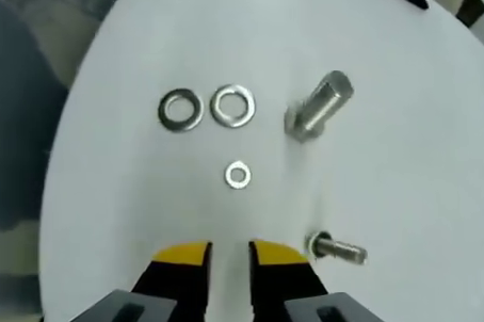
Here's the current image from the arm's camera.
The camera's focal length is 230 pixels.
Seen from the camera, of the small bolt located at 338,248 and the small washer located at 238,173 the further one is the small washer.
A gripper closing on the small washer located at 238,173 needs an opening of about 0.7 in.
